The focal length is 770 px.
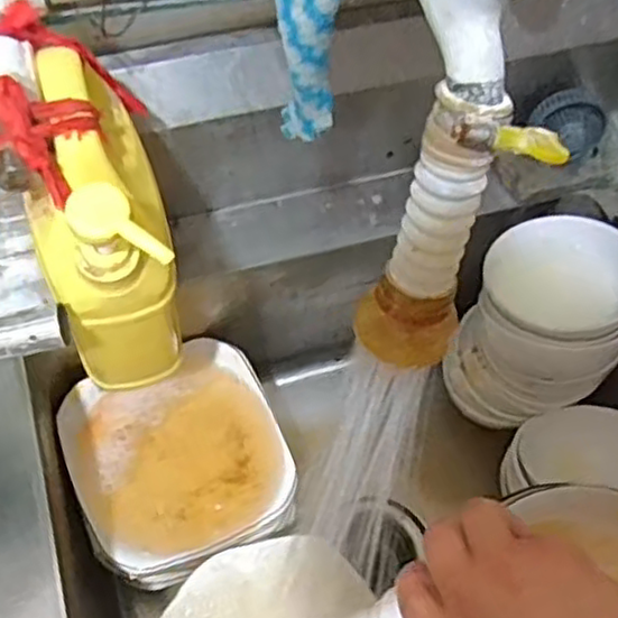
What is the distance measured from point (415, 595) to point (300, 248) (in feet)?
1.119

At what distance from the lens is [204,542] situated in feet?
2.127

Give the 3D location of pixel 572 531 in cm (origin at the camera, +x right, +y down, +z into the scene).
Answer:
(20.7, 17.5, 60.3)

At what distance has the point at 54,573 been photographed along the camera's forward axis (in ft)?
1.638

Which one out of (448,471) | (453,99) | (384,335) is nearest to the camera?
(453,99)

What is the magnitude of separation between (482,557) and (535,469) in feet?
1.241

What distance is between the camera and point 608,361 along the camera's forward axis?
627 mm

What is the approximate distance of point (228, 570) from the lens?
0.644 metres

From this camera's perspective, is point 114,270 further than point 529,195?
No

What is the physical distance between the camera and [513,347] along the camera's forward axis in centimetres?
63.2

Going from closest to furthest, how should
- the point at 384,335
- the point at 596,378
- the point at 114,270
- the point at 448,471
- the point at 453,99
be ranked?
the point at 453,99 → the point at 384,335 → the point at 114,270 → the point at 596,378 → the point at 448,471

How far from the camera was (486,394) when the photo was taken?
2.375ft

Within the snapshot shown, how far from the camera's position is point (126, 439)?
0.660m

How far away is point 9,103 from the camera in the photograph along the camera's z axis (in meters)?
0.375

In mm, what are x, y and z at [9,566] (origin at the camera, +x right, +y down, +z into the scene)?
(-199, 172, 504)

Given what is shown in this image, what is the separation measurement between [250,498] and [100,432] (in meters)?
0.144

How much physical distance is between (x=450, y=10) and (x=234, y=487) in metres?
0.483

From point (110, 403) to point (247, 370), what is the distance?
12.6cm

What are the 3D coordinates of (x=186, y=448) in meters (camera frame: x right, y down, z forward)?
(-0.108, 0.123, 0.676)

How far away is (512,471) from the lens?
27.23 inches

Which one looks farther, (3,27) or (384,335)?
(3,27)

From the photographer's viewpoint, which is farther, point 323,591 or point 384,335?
point 323,591

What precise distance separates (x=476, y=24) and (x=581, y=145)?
42.3 centimetres
